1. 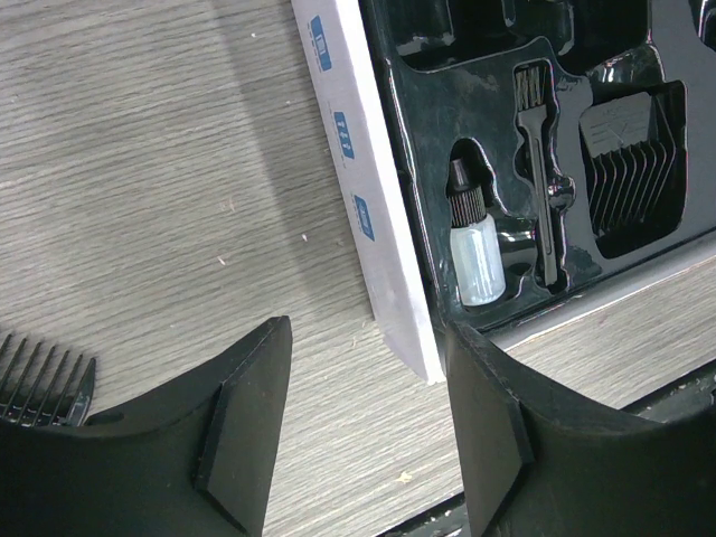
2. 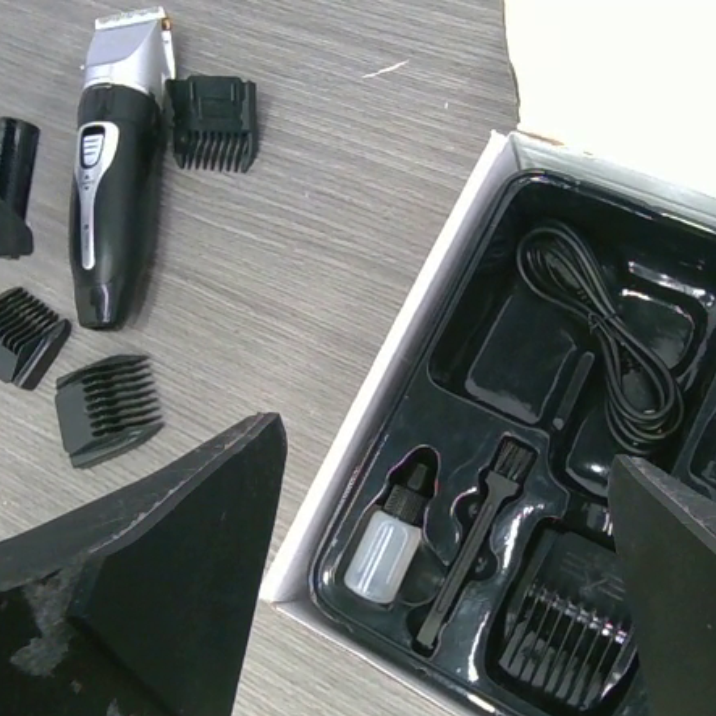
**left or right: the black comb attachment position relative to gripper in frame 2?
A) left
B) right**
A)

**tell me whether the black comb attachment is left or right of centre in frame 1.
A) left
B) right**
A)

